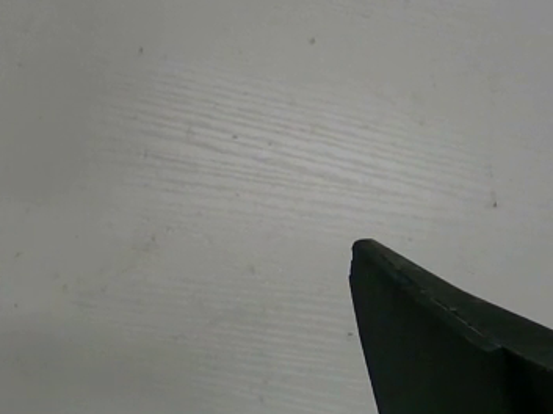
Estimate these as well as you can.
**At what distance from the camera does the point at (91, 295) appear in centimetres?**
28.9 centimetres

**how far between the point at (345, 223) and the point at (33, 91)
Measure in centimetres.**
16.7 centimetres

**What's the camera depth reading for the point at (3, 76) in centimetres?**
28.7 centimetres

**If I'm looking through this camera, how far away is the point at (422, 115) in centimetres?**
32.7 centimetres

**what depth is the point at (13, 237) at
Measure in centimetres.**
28.3 centimetres

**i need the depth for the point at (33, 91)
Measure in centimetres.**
28.9 centimetres

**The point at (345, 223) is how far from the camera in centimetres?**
31.6 centimetres

